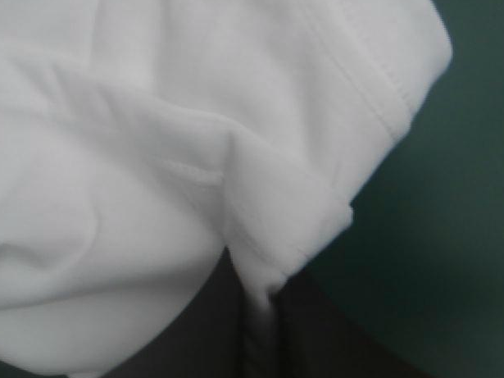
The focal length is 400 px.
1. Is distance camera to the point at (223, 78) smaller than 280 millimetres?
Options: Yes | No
Yes
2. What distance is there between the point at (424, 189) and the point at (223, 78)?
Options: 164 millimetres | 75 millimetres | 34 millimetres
75 millimetres
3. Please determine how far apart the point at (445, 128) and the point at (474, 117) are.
9 millimetres
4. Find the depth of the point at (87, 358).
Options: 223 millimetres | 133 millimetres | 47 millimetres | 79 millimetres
133 millimetres
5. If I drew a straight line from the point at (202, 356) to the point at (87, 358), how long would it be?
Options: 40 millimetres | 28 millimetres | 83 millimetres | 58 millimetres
83 millimetres
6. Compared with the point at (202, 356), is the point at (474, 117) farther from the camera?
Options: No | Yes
Yes
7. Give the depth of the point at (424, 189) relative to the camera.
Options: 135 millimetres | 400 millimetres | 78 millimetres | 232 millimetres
135 millimetres
